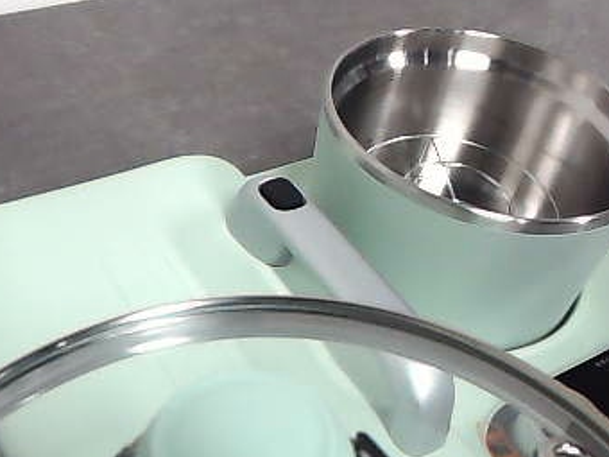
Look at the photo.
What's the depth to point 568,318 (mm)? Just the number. 434
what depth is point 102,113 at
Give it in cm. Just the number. 58.9
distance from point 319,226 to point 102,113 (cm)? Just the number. 29.5
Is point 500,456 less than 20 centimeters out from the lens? No.
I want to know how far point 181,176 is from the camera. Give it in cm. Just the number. 42.2
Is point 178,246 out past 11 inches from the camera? Yes.
